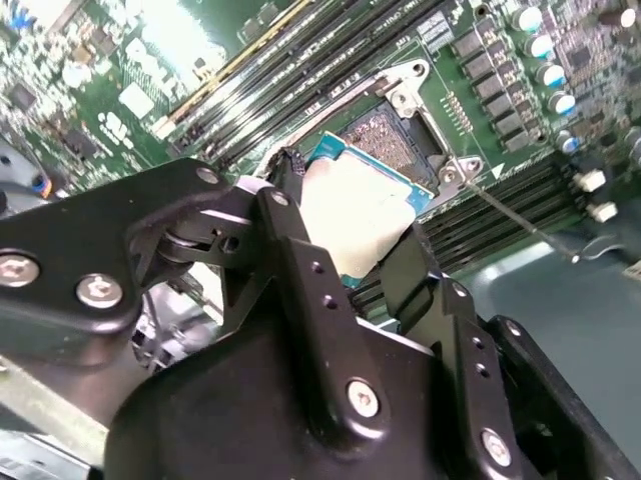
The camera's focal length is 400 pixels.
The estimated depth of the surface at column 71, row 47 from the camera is 17.8 cm.
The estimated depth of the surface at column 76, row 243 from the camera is 6.6 cm.
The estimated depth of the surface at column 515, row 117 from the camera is 17.8 cm.
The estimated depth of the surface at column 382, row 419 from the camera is 6.0 cm.
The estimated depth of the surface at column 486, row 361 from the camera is 8.8 cm.
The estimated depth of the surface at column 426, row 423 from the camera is 7.2 cm.
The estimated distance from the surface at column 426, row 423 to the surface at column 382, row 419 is 1.6 cm.
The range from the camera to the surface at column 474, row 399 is 7.4 cm.
